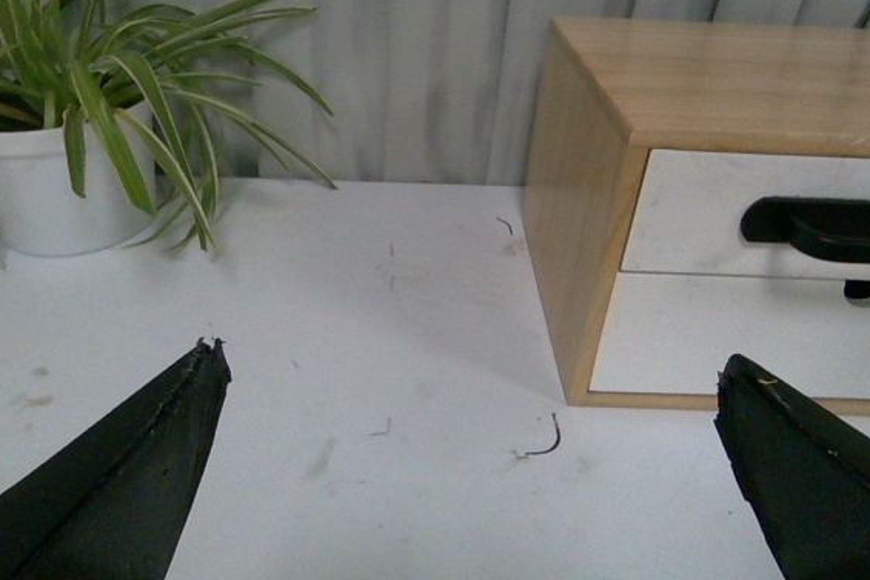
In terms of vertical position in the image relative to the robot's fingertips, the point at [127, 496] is further down.
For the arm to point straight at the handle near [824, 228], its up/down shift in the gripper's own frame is 3.9 in down.
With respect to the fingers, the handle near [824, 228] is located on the right.
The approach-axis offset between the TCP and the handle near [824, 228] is 8.0 in.
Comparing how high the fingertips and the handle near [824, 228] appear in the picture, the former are lower.
